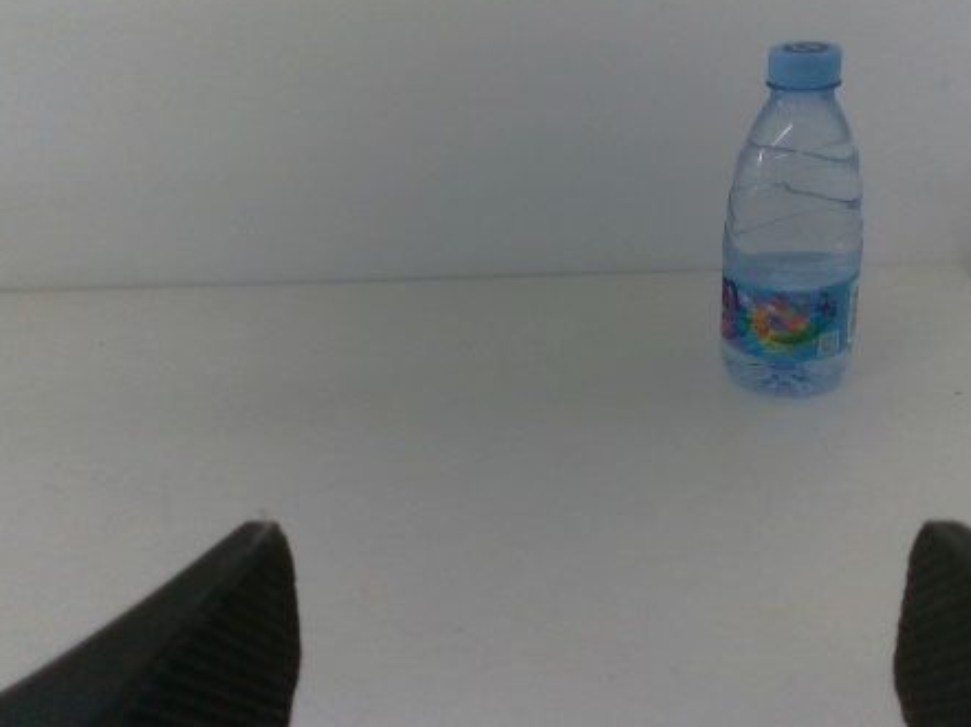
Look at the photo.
**Question:** Give an estimate of the overall length of the bottle. [millimetres] No need to be exact. Spell it out.
**Answer:** one hundred sixty-six millimetres

**Question:** Edge to edge, how wide is the bottle in millimetres? No need to be exact. Spell it out.
**Answer:** sixty millimetres

**Question:** How far does the camera sit from the bottle in millimetres? No need to be exact. Spell it out.
**Answer:** four hundred fifty-seven millimetres

